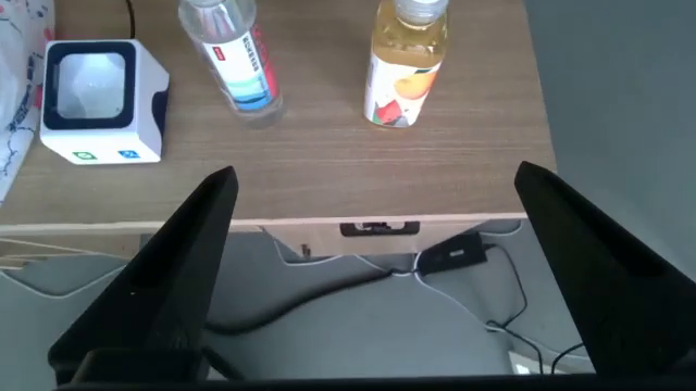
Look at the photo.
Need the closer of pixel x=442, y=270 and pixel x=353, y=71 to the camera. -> pixel x=353, y=71
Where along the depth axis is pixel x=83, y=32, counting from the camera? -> 430 mm
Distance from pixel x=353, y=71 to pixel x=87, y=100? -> 288 mm
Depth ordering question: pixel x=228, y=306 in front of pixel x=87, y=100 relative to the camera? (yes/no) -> no
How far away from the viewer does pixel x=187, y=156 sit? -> 402 mm
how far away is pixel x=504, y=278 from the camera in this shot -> 1111 mm
